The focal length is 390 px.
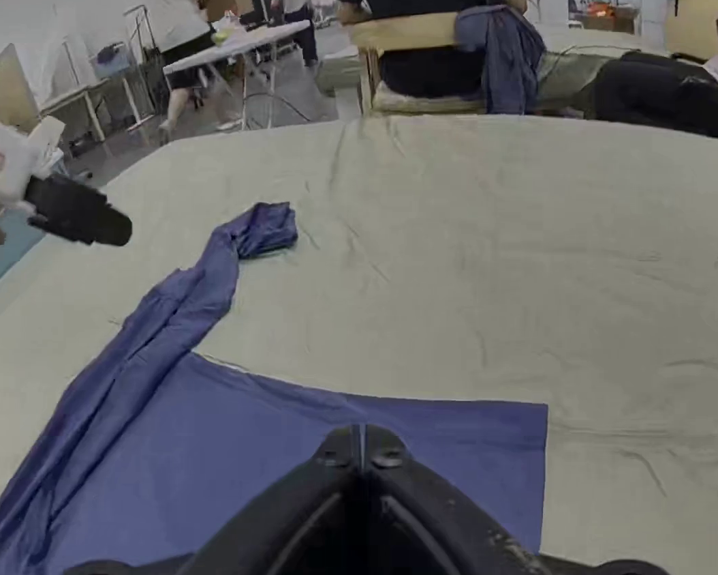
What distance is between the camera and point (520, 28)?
87.3 cm

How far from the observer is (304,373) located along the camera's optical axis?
0.37 meters

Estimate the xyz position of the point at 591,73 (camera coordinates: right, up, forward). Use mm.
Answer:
(1035, 937, 1332)

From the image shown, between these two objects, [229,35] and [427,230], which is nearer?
[427,230]

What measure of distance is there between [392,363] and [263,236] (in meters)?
0.28

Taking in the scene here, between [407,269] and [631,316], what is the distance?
0.26 metres

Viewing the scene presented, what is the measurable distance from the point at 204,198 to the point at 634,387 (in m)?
0.74

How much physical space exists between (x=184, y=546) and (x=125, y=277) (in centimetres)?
44.0

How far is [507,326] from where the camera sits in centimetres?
36.2

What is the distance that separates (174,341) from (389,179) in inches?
16.20

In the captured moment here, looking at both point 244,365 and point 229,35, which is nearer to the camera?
point 244,365

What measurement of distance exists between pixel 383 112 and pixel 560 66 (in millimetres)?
922

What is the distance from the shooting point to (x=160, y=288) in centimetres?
49.8

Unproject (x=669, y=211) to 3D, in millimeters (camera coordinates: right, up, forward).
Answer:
(456, 105, 438)

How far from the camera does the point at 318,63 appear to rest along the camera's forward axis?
1844 mm

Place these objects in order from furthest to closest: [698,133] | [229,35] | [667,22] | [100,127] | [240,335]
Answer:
[100,127] > [667,22] > [229,35] > [698,133] > [240,335]

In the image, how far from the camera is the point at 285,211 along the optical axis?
0.56 metres

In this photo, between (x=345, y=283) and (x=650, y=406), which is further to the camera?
(x=345, y=283)

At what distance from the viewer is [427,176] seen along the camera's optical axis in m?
0.61

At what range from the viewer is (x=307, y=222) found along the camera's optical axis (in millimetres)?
565

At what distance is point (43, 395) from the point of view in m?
0.39

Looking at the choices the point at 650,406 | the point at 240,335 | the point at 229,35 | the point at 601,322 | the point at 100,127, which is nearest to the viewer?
the point at 650,406

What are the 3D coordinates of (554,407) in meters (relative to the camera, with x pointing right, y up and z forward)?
(0.163, -0.103, 0.289)
